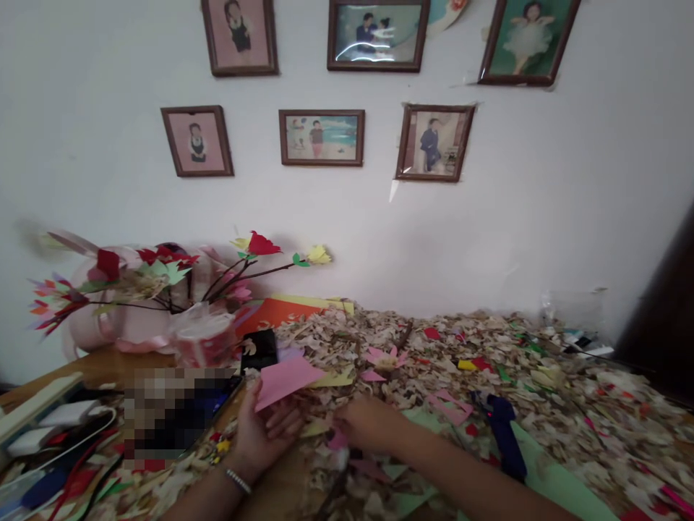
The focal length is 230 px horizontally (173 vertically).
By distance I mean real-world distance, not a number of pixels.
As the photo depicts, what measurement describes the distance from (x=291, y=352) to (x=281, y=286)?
0.267 meters

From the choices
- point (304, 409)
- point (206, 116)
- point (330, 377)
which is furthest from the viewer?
point (206, 116)

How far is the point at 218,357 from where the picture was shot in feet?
1.567

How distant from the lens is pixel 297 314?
67.0cm

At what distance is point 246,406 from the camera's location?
0.319 m

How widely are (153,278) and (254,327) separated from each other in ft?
0.982

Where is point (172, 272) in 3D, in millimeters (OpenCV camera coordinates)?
(-314, 29, 437)

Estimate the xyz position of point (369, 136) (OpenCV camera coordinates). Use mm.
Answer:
(55, -385, 536)

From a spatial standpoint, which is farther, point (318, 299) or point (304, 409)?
point (318, 299)

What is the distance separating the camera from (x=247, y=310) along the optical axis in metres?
0.699

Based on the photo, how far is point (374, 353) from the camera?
500 mm

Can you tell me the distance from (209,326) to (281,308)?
0.260 m

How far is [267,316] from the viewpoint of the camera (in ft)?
2.223

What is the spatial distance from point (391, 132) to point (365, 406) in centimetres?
69.0

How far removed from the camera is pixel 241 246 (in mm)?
585

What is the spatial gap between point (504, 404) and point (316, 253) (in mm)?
517

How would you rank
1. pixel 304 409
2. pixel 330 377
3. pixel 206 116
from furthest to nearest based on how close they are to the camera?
pixel 206 116
pixel 330 377
pixel 304 409

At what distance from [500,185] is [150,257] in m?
0.794

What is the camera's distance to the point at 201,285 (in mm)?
566

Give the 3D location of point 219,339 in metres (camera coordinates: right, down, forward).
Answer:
(-0.241, 0.200, 0.455)

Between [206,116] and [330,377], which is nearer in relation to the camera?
[330,377]

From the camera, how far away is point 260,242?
53.3 cm
